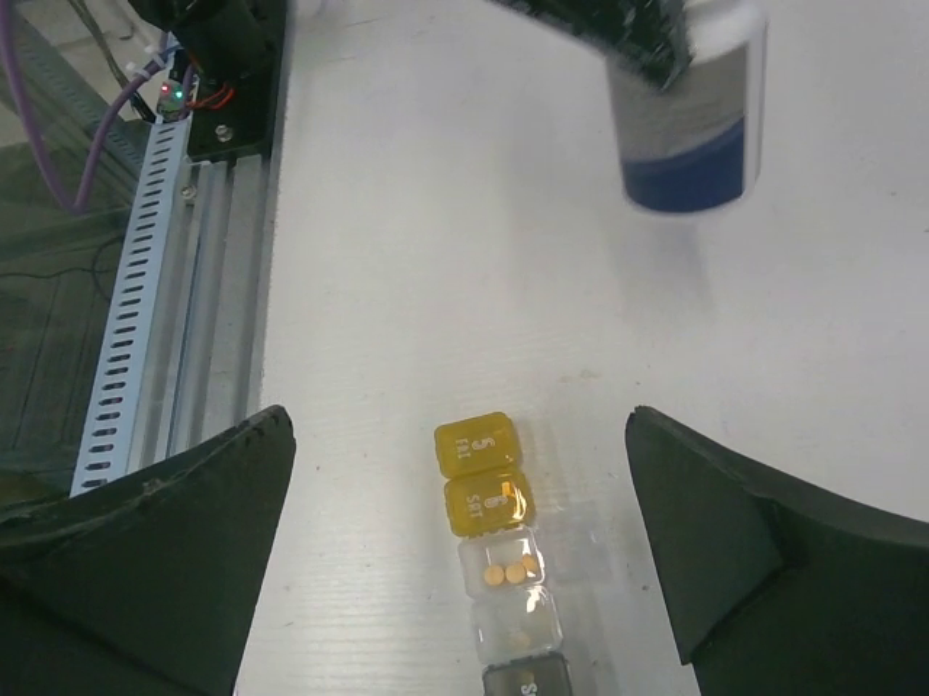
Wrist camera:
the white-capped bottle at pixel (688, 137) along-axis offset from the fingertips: 0.090 m.
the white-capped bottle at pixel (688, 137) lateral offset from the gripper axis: Right 0.074 m.
